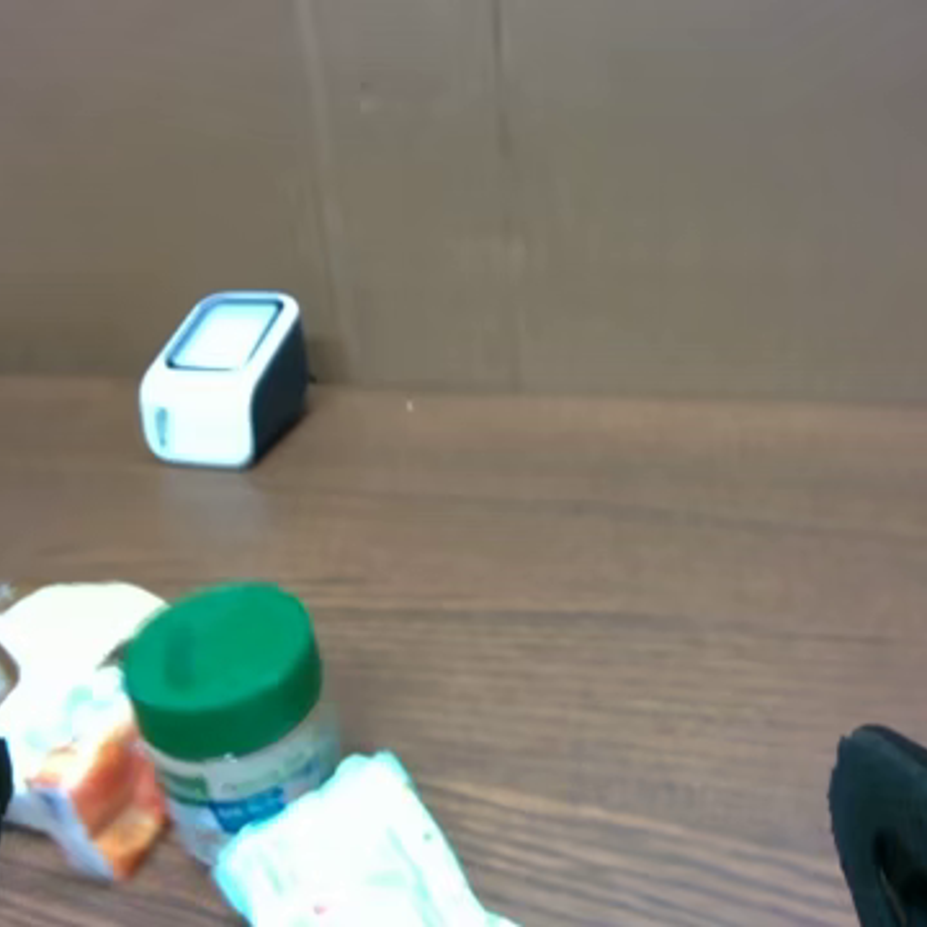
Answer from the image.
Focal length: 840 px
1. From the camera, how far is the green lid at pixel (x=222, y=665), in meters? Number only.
0.274
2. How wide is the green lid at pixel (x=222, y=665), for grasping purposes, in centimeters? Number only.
6.0
